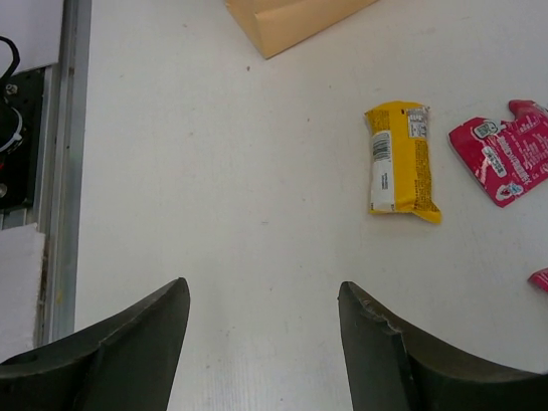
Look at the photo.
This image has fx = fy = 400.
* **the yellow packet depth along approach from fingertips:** 198 mm
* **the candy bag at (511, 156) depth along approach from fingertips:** 209 mm
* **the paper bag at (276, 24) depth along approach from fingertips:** 371 mm
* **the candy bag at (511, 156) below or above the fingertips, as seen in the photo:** Above
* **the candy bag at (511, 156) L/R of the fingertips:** Right
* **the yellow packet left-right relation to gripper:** Right
